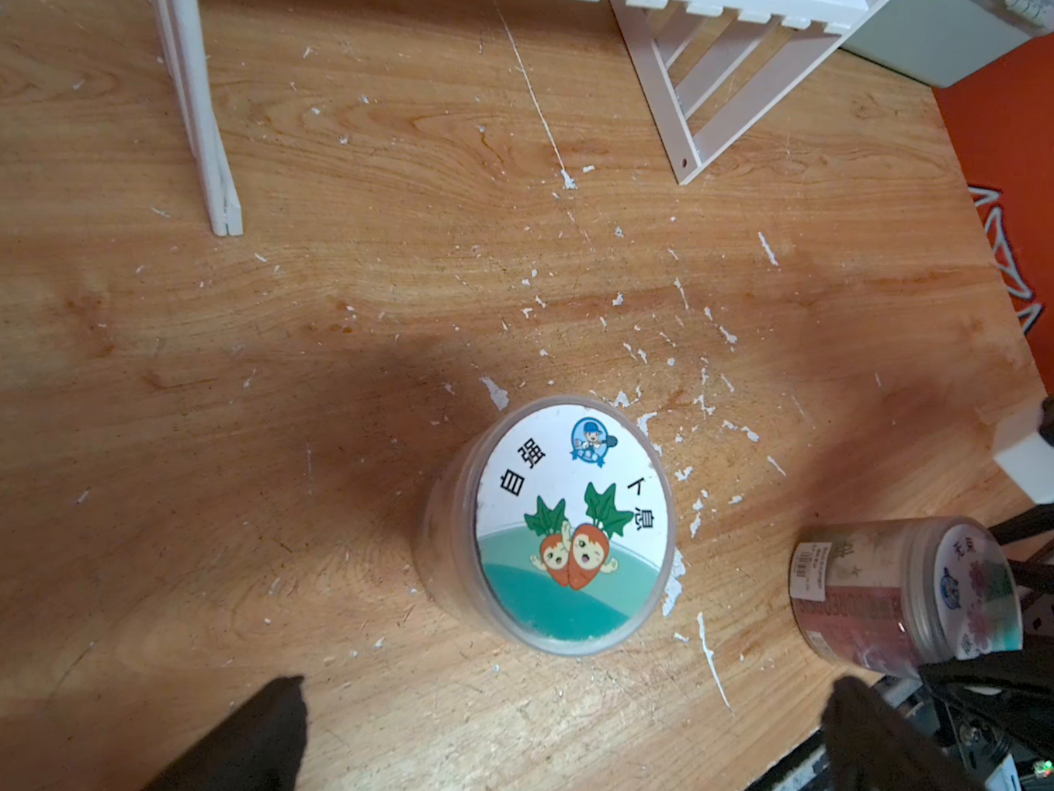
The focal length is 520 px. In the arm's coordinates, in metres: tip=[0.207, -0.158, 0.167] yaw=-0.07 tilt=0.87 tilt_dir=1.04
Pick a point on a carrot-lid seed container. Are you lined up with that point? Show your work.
Carrot-lid seed container: at (573, 525)
Going straight down, the gripper lands at: (393, 627)
Gap right in the picture ≈ 0.041 m
Gap up in the picture ≈ 0.036 m
Picture right, in the arm's axes = (cos(yaw), sin(yaw)) = (cos(-0.07), sin(-0.07)) = (0.998, -0.070)
Picture up, in the arm's axes = (-sin(yaw), cos(yaw)) = (0.070, 0.998)
Move = gap right × picture right + gap up × picture up = 0.041 × (0.998, -0.070) + 0.036 × (0.070, 0.998) = (0.043, 0.033) m
New position = tip + move = (0.207, -0.158) + (0.043, 0.033) = (0.250, -0.125) m
Distance to move = √(0.043² + 0.033²) = 0.054 m
Lined up (within 0.02 m)? 0.054 ≥ 0.02, so no
